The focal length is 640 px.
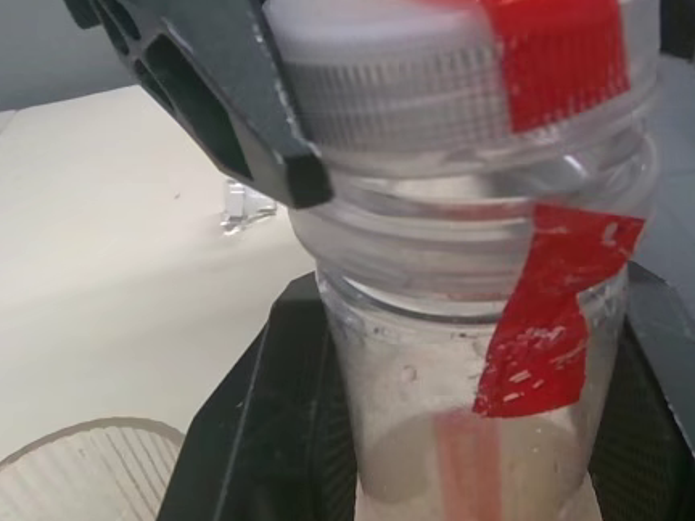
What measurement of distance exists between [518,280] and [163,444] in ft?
0.451

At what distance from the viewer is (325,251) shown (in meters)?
0.061

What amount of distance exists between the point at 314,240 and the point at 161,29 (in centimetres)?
2.5

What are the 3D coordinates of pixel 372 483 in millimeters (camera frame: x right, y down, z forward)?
(3, 25, 73)

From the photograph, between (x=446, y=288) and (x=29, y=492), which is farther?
(x=29, y=492)

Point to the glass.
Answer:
(37, 513)

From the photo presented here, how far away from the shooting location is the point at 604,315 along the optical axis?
0.193 ft

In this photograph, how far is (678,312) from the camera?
0.064 meters

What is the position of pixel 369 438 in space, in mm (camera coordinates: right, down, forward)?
(2, 19, 70)

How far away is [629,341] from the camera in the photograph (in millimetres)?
62

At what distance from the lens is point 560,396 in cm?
6.0

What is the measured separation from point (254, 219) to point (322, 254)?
34.7 cm

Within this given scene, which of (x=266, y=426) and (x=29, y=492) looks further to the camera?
(x=29, y=492)

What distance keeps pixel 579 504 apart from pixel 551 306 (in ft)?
0.094

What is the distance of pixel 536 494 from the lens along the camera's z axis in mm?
68

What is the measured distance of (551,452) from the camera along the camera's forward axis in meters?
0.065

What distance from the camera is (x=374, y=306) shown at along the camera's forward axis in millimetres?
61

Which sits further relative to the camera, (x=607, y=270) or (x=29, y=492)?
(x=29, y=492)
